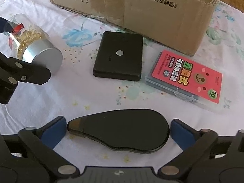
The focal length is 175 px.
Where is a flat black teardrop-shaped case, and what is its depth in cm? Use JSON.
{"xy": [122, 133], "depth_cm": 12.9}
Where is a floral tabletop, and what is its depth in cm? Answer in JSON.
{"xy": [241, 49], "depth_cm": 21.9}
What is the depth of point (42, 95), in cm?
16.8
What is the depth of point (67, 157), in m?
0.133
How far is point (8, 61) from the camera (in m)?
0.112
